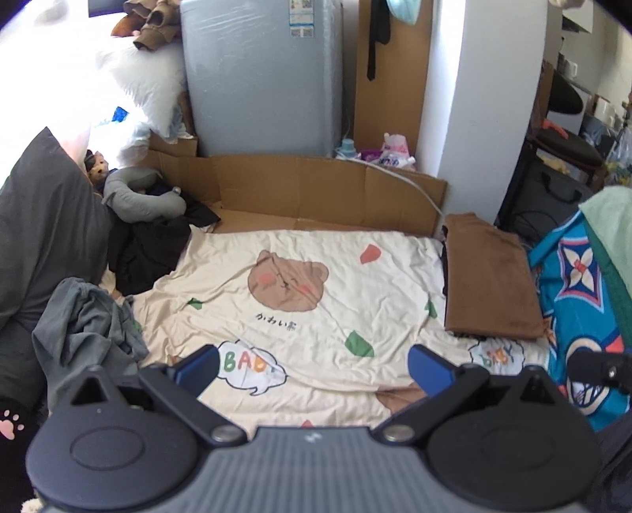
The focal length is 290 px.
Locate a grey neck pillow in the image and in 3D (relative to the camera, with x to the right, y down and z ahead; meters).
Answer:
(137,197), at (-0.516, -0.242, 0.733)

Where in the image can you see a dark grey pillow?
(43, 221)

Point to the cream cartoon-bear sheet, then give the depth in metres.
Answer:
(316, 276), 0.774 metres

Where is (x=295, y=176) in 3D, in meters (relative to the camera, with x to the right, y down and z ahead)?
(-0.053, -0.317, 0.867)

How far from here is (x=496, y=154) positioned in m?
0.640

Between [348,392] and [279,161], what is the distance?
0.673m

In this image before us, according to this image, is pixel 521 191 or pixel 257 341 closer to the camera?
pixel 257 341

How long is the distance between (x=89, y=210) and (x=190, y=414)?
0.898 m

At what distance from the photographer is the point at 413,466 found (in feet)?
0.153

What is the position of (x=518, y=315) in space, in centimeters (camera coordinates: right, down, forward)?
(50.3, 8.7, 58.5)

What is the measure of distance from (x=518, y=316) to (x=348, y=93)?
0.922 metres

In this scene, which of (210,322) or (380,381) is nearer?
(380,381)

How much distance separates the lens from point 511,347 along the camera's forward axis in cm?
60.0

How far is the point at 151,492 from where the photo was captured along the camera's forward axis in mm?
37

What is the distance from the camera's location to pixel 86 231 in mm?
655

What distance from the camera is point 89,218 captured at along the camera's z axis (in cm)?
66.1

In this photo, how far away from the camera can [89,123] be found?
62.1 centimetres

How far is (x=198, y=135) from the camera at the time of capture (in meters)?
0.844

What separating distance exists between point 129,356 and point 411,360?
0.659m

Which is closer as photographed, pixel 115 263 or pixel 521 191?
pixel 115 263

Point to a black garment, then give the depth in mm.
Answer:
(150, 249), 742 mm

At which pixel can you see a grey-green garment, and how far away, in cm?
(85, 316), 52.4 cm
